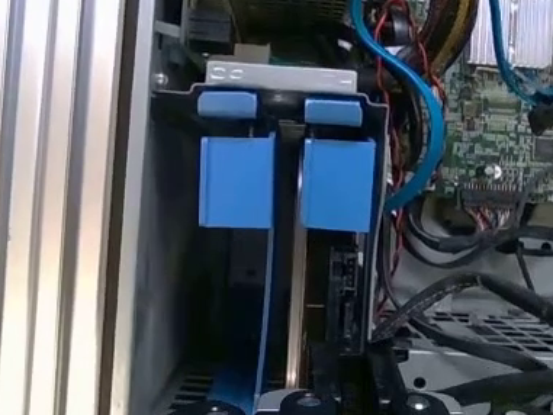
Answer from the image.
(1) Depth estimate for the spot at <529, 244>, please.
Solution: About 0.311 metres
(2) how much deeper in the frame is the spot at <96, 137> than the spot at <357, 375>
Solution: About 0.176 metres
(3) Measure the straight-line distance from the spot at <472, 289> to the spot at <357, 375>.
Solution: About 0.181 metres
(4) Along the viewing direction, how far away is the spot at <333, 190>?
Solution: About 0.165 metres
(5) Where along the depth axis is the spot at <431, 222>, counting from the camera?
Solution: About 0.306 metres
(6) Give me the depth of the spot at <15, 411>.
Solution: About 0.319 metres
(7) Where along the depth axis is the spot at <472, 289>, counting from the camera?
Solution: About 0.304 metres
